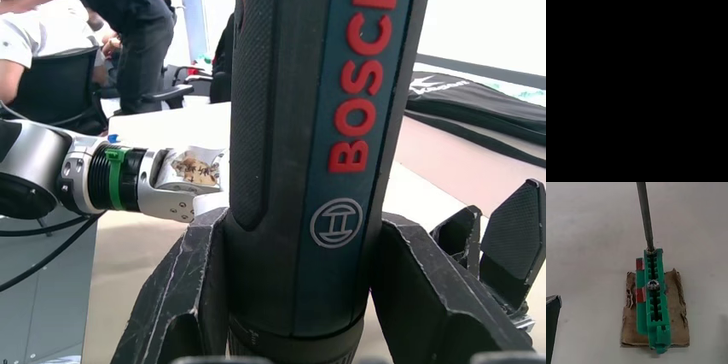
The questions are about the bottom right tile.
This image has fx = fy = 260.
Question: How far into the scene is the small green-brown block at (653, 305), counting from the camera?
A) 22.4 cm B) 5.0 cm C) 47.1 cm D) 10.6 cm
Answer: D) 10.6 cm

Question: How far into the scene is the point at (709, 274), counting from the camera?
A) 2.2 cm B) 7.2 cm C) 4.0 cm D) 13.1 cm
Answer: D) 13.1 cm

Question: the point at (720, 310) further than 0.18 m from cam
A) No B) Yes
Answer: A) No

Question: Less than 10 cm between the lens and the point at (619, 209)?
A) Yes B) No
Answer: B) No

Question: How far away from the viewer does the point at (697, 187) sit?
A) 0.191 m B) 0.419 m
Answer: A) 0.191 m

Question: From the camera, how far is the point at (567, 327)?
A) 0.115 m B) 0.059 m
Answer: A) 0.115 m

